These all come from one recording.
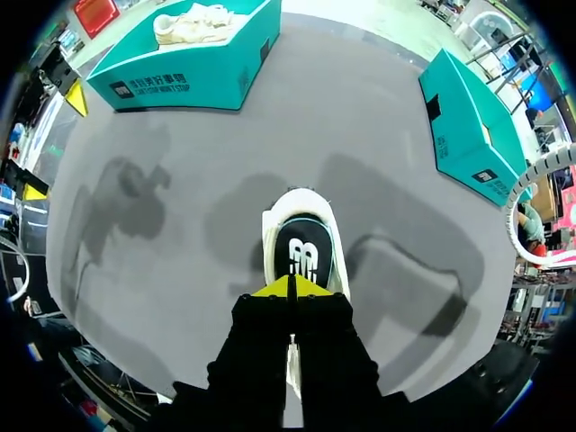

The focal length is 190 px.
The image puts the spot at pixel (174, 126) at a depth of 27.7 cm.
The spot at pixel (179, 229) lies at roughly 25.1 cm from the camera.
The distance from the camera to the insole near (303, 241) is 18.3 cm.
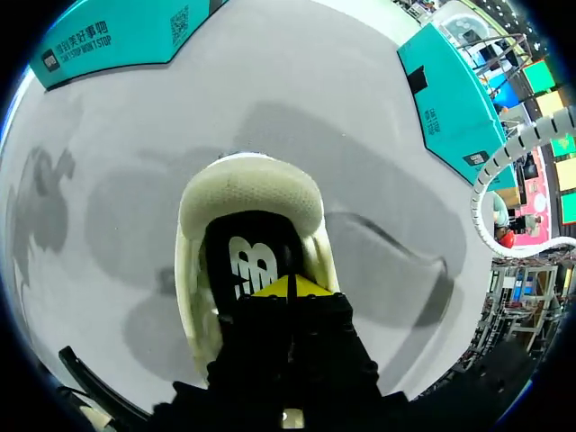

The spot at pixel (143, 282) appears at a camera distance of 12.2 cm.
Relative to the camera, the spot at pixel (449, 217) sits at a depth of 26.5 cm.
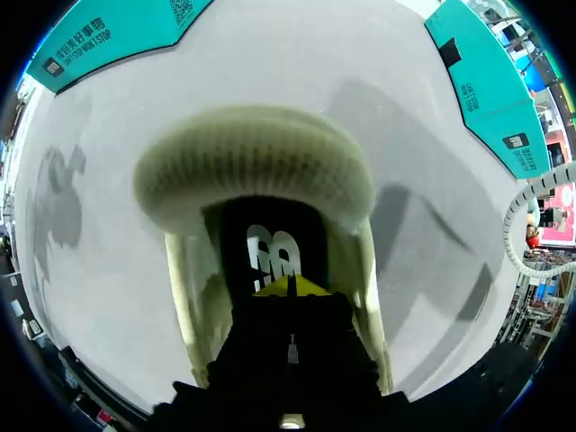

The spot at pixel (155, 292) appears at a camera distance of 12.3 cm.
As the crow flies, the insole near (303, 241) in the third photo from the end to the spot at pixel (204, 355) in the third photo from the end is 26.4 cm.
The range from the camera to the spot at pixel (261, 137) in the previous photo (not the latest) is 17.1 cm.
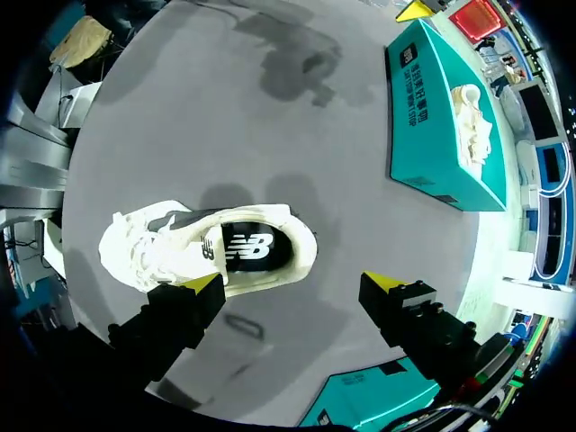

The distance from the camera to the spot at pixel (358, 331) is 27.8 cm.
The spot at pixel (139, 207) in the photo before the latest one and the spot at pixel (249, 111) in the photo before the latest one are 12.3 cm apart.
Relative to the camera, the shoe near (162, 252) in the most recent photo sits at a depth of 15.4 cm.
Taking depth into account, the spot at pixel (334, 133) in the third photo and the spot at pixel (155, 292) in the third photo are 20.6 cm apart.
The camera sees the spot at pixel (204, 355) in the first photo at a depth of 21.7 cm.
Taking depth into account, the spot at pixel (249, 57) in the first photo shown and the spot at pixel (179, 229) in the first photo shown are 29.4 cm apart.
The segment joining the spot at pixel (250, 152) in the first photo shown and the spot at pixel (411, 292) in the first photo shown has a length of 36.0 cm.
